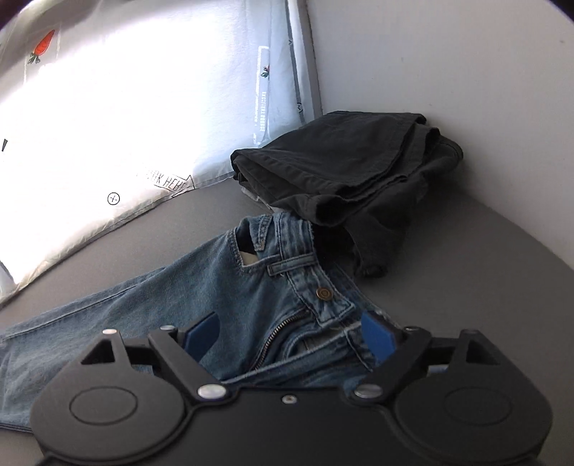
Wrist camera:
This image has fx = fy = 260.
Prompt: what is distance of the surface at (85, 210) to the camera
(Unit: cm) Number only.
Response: 43.6

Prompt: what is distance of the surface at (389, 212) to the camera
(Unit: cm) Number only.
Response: 26.4

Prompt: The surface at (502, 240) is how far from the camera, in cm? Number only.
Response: 27.5

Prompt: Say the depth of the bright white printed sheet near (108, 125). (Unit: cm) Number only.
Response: 37.4

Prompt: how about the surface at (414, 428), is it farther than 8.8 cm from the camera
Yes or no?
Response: No.

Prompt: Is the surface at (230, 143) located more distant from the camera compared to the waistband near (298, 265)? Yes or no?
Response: Yes.

